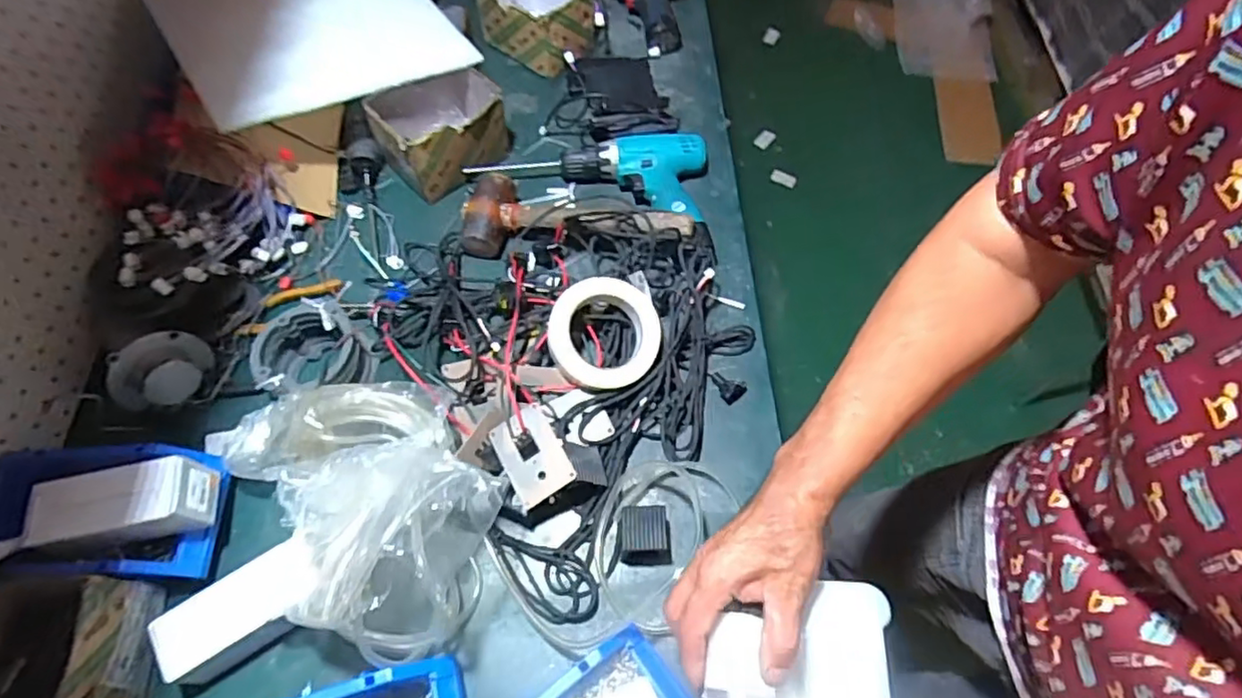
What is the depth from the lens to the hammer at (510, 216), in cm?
76.3
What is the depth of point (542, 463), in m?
0.618
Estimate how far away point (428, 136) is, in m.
0.760
